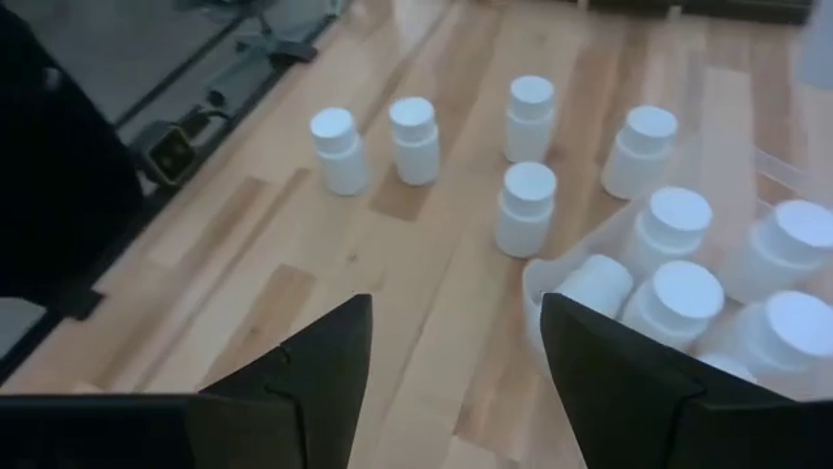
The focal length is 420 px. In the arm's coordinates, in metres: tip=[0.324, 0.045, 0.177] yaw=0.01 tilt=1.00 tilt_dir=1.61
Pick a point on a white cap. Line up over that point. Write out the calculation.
White cap: pixel (530, 90)
Spot straight below the gripper: (449, 449)
Offset right in the picture ≈ 0.076 m
Offset up in the picture ≈ 0.251 m
Picture right, in the arm's axes = (cos(yaw), sin(yaw)) = (cos(0.01), sin(0.01)) = (1.000, 0.010)
Picture up, in the arm's axes = (-sin(yaw), cos(yaw)) = (-0.010, 1.000)
Move = offset right × picture right + offset up × picture up = 0.076 × (1.000, 0.010) + 0.251 × (-0.010, 1.000) = (0.073, 0.252) m
Target = tip + move = (0.324, 0.045) + (0.073, 0.252) = (0.397, 0.297) m
Length of the move = √(0.073² + 0.252²) = 0.262 m
Lined up to begin with (within 0.02 m)? 0.262 ≥ 0.02, so no
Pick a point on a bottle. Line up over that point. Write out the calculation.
Bottle: pixel (340, 145)
Spot straight below the gripper: (449, 449)
Offset right in the picture ≈ -0.080 m
Offset up in the picture ≈ 0.212 m
Picture right, in the arm's axes = (cos(yaw), sin(yaw)) = (cos(0.01), sin(0.01)) = (1.000, 0.010)
Picture up, in the arm's axes = (-sin(yaw), cos(yaw)) = (-0.010, 1.000)
Move = offset right × picture right + offset up × picture up = -0.080 × (1.000, 0.010) + 0.212 × (-0.010, 1.000) = (-0.082, 0.211) m
Target = tip + move = (0.324, 0.045) + (-0.082, 0.211) = (0.242, 0.256) m
Length of the move = √((-0.082)² + 0.211²) = 0.226 m
Lined up to begin with (within 0.02 m)? 0.226 ≥ 0.02, so no
